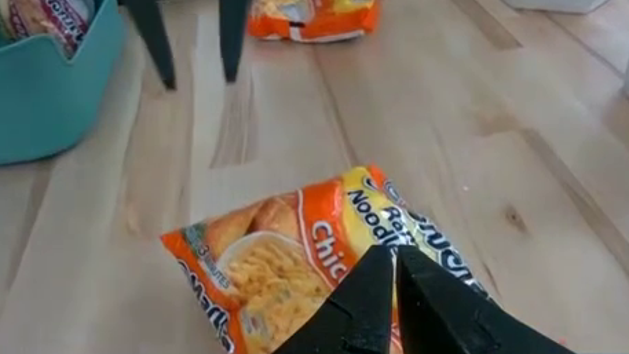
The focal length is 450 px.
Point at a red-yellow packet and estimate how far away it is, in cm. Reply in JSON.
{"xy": [267, 256], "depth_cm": 17.8}
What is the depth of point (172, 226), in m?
0.24
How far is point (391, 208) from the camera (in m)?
0.19
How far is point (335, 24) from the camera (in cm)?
36.6
